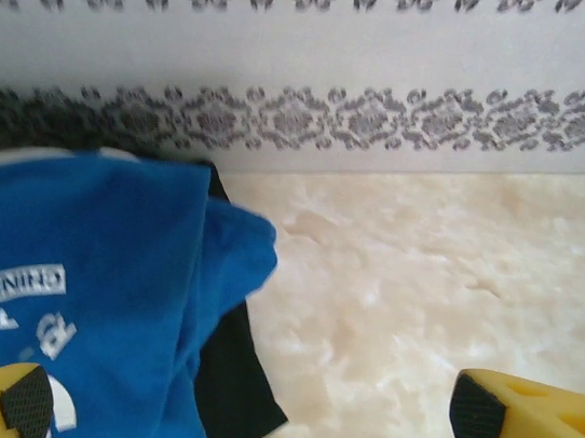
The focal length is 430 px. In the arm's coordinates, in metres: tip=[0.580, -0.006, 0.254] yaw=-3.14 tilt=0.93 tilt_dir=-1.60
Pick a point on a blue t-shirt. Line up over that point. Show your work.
Blue t-shirt: pixel (89, 267)
Where the gripper would land: (234, 430)
Error right in the image: about -0.069 m
Error up in the image: about 0.061 m
Image right, in the arm's axes = (cos(yaw), sin(yaw)) = (cos(-3.14), sin(-3.14)) = (-1.000, -0.002)
Image up, in the arm's axes = (-sin(yaw), cos(yaw)) = (0.002, -1.000)
Move = error right * image right + error up * image up = -0.069 * (-1.000, -0.002) + 0.061 * (0.002, -1.000) = (0.069, -0.061) m
New position = tip + move = (0.580, -0.006) + (0.069, -0.061) = (0.649, -0.067) m
Length of the move = sqrt(0.069^2 + (-0.061)^2) = 0.092 m
Lined up already (within 0.02 m)? 0.092 >= 0.02, so no
